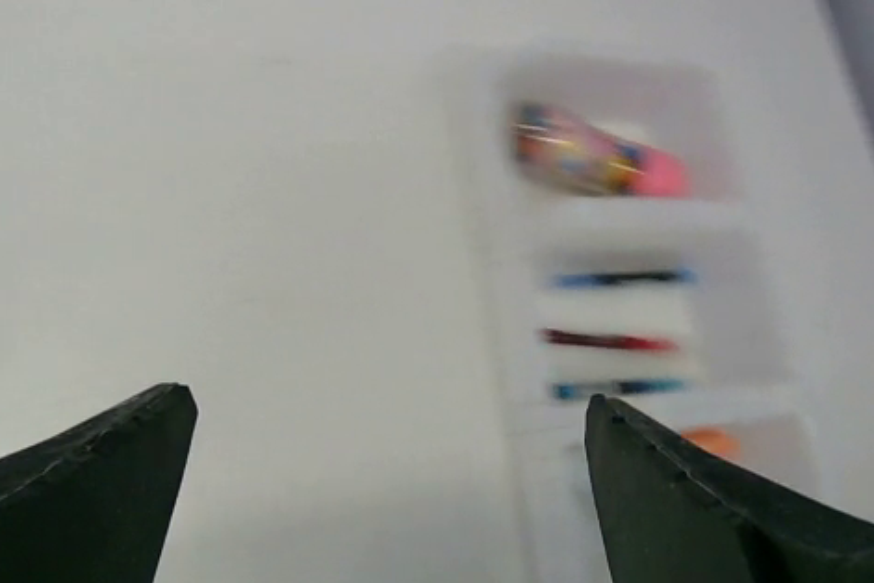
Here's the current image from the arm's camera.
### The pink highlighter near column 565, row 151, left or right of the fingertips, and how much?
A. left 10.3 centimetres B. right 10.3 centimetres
B. right 10.3 centimetres

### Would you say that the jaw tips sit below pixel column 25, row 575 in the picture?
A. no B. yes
A. no

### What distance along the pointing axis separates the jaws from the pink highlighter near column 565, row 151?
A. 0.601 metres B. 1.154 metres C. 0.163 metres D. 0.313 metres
D. 0.313 metres

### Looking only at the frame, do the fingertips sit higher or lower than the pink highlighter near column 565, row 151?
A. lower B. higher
A. lower

